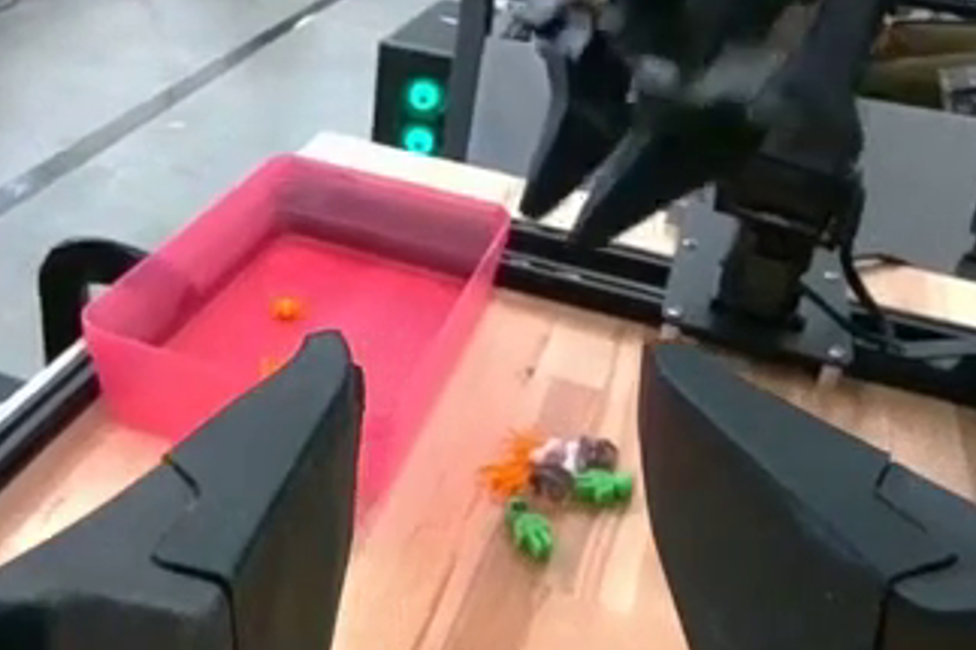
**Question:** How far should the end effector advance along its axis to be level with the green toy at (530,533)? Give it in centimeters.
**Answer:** Approximately 31.9 cm.

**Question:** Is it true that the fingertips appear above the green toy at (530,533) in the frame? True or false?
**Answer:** True.

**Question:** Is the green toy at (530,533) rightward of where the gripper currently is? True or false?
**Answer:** true

